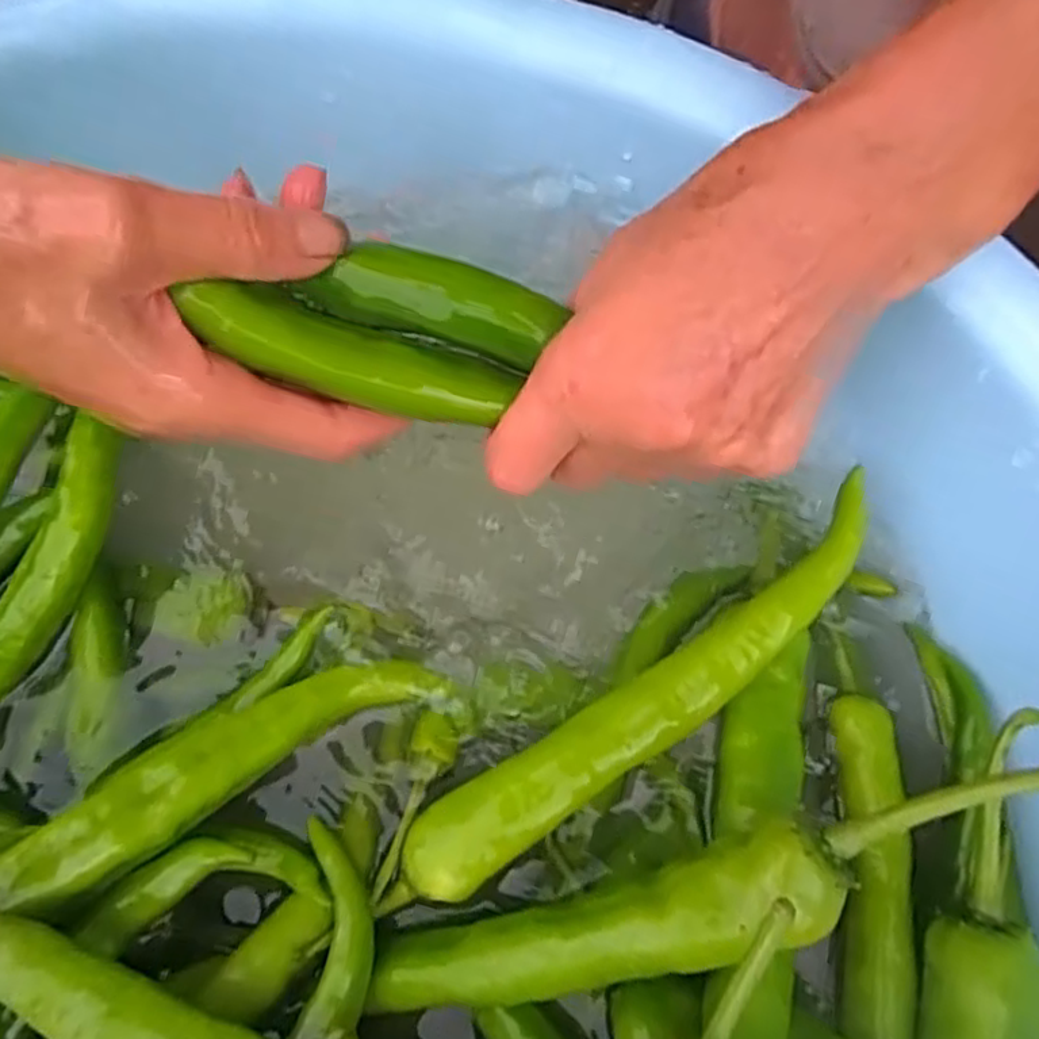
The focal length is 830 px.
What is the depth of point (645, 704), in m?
0.254
